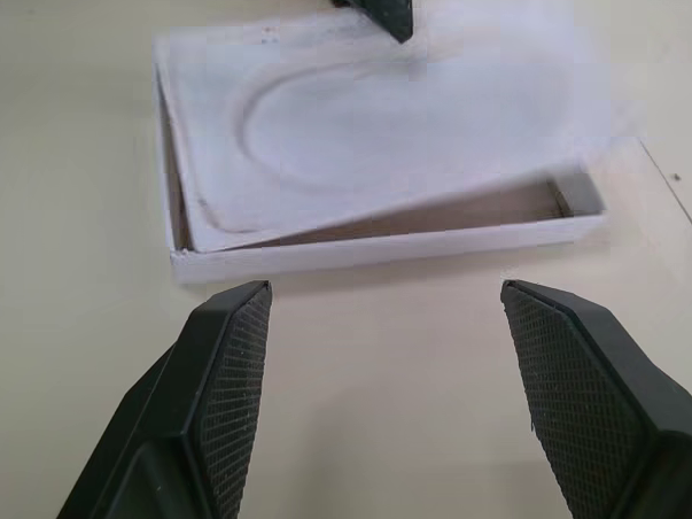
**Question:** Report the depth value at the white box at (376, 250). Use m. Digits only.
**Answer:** 0.165

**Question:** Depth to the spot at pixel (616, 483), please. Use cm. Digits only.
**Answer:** 6.1

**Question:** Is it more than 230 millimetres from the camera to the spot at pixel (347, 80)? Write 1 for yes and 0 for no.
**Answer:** 0

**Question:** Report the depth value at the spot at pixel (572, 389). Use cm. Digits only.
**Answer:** 7.1

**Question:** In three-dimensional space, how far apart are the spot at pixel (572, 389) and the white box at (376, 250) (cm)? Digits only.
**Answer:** 10.0

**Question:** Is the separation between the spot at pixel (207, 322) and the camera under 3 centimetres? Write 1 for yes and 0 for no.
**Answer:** 0

